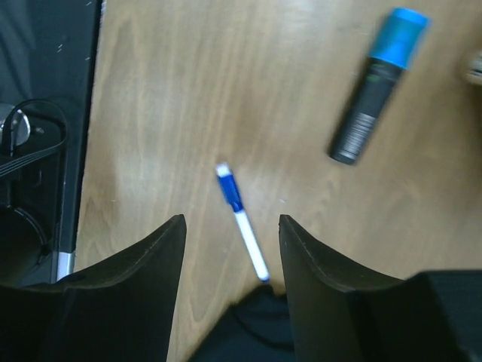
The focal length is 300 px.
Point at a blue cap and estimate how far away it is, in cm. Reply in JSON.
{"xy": [404, 28], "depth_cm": 18.5}
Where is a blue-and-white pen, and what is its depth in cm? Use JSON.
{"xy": [224, 175], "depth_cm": 21.8}
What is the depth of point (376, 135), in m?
0.225
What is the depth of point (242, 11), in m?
0.194
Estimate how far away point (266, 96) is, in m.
0.212
